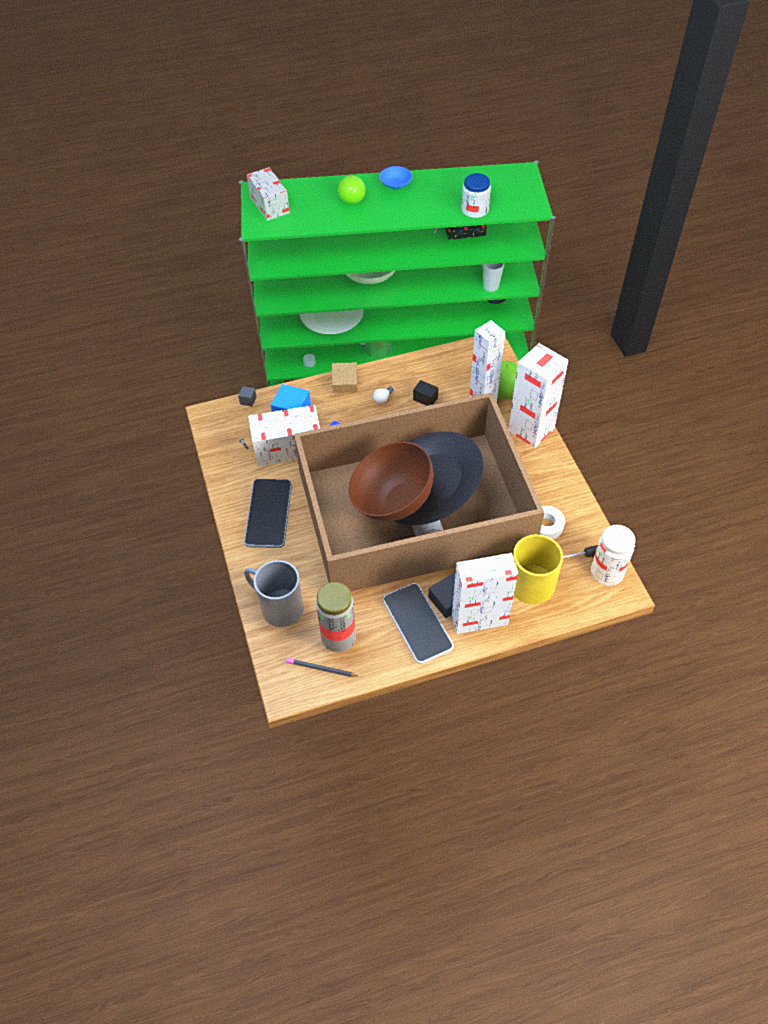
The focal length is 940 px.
point x=331, y=501 camera depth ... 186 cm
the block seen at x=425, y=393 camera depth ... 198 cm
point x=595, y=574 compared to the box seen at x=344, y=377, nearer ... point x=595, y=574
point x=509, y=491 depth ... 186 cm
real distance point x=595, y=574 to the box seen at x=344, y=377 ... 68 cm
camera depth of point x=740, y=91 ... 421 cm
real distance the block seen at x=425, y=393 to the phone seen at x=268, y=513 ... 43 cm
